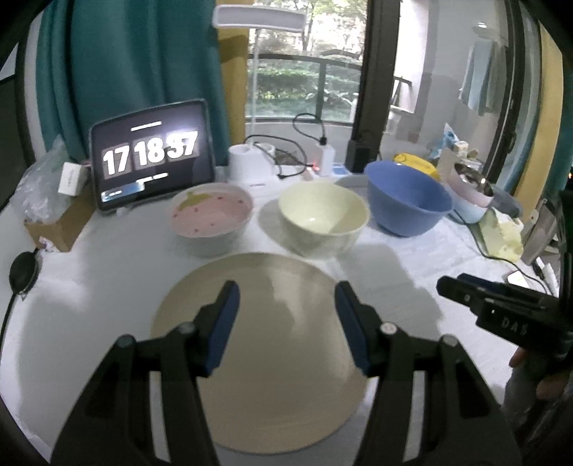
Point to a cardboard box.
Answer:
(57,222)

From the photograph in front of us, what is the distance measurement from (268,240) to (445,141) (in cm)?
54.9

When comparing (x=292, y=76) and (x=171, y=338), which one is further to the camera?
(x=292, y=76)

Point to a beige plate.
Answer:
(279,344)

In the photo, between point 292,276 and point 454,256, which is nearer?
point 292,276

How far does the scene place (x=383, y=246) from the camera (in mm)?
322

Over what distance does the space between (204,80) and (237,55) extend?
0.079 meters

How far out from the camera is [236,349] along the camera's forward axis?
18.5 centimetres

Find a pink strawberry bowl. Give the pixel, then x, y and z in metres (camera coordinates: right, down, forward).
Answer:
(211,215), at (-0.112, -0.025, 0.326)

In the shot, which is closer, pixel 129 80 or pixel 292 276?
pixel 292 276

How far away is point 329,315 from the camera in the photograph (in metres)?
0.212

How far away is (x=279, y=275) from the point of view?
0.777 ft

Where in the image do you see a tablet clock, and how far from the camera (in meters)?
(154, 154), 0.338 meters

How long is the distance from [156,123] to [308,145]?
0.418 metres

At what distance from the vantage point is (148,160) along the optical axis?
0.334 metres

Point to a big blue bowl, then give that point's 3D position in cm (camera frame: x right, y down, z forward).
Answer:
(408, 197), at (24.8, -6.8, 38.4)

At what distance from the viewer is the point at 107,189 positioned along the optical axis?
304 millimetres

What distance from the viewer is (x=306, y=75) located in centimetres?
47.2

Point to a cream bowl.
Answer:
[322,218]

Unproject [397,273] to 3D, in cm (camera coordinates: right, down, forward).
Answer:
(16.0, 6.0, 27.9)

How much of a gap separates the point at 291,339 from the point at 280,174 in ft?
1.135

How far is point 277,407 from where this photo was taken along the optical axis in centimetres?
14.0

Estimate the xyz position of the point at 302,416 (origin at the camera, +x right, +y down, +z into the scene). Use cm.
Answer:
(1.5, 15.3, 13.3)
